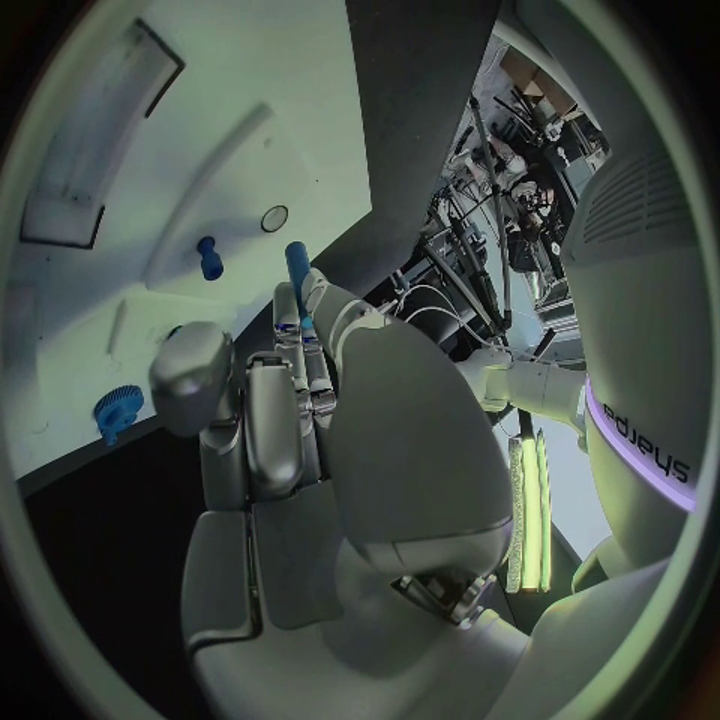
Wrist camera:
Let me know the depth of the surface at column 320, row 152.
10.8 centimeters
What's the front-to-back distance from the surface at column 248, row 195 to the surface at column 384, row 162, relative to the camera?
6.0 centimeters
Of the surface at column 386, row 248 and the surface at column 371, row 185, which sits deeper in the scene?
The surface at column 386, row 248
How far is the surface at column 363, row 197 from where the picture was taken?
18.7 centimeters
